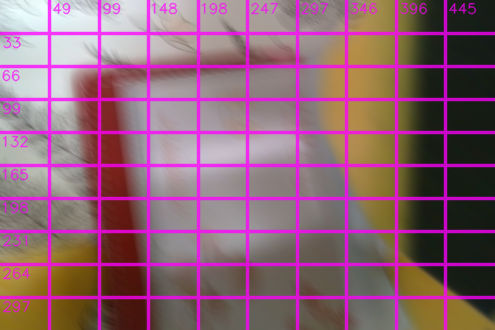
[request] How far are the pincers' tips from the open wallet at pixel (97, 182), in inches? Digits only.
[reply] 1.9
